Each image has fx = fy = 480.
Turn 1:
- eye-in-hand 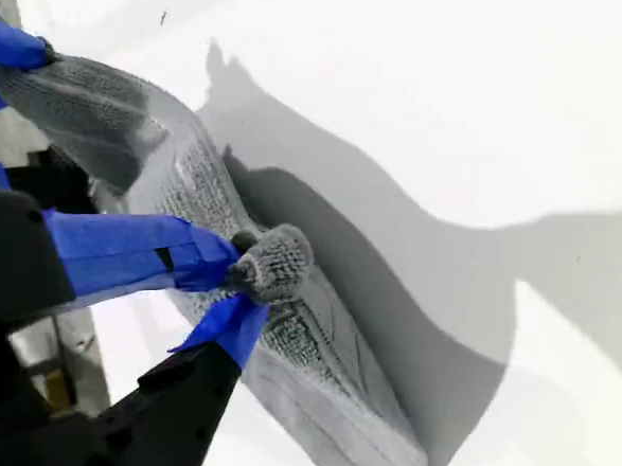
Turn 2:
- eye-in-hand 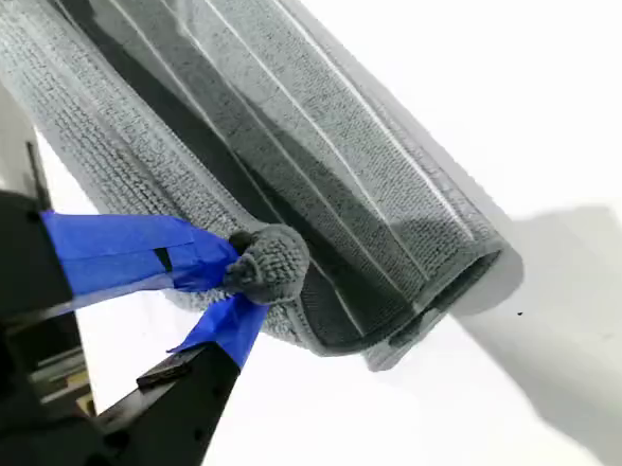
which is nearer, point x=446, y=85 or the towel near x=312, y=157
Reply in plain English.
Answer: Point x=446, y=85, it seems.
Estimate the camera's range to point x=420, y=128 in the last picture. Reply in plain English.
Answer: Roughly 17.0 cm from the viewpoint.
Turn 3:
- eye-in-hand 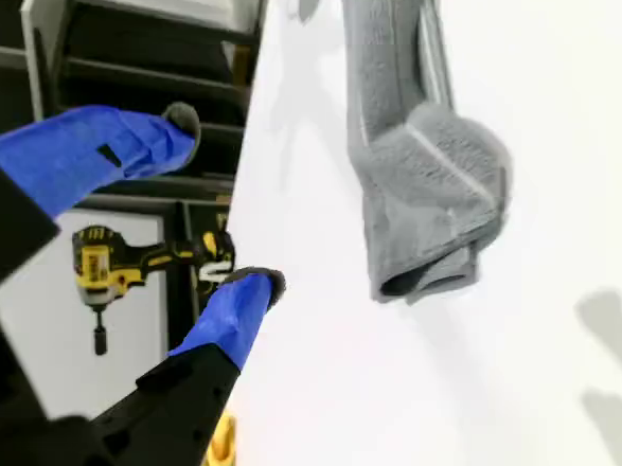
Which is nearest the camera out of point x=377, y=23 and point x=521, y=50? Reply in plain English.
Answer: I'd say point x=521, y=50.
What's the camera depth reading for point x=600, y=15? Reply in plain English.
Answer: About 18.7 cm from the camera.
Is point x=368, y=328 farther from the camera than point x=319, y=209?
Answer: No.
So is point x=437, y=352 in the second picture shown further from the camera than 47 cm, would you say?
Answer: No.
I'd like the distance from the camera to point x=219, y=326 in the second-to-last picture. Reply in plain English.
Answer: I'd estimate 12.1 cm.
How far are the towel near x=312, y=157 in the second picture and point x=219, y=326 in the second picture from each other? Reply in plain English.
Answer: I get 9.1 cm.
